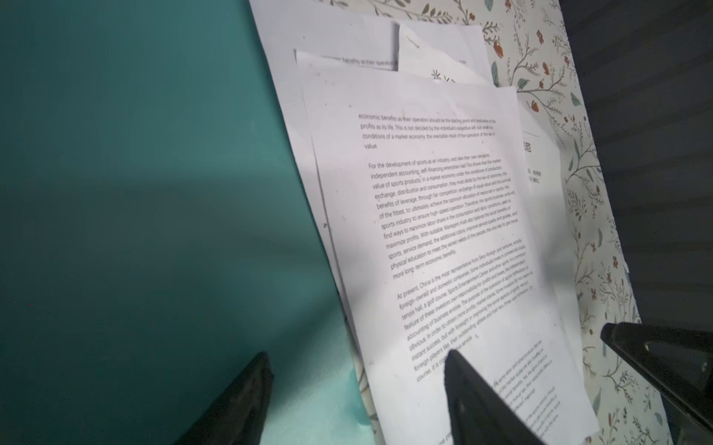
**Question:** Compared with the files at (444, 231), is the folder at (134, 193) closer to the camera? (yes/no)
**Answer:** Yes.

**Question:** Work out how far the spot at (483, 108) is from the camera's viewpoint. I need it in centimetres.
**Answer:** The spot at (483, 108) sits about 21.4 cm away.

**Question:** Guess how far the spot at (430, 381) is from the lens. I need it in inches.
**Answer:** Roughly 5.8 in from the viewpoint.

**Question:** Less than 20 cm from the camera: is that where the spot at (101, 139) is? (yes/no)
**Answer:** Yes.

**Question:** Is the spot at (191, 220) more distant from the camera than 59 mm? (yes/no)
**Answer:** Yes.

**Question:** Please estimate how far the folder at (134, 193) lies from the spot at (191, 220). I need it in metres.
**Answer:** Estimated: 0.020 m.

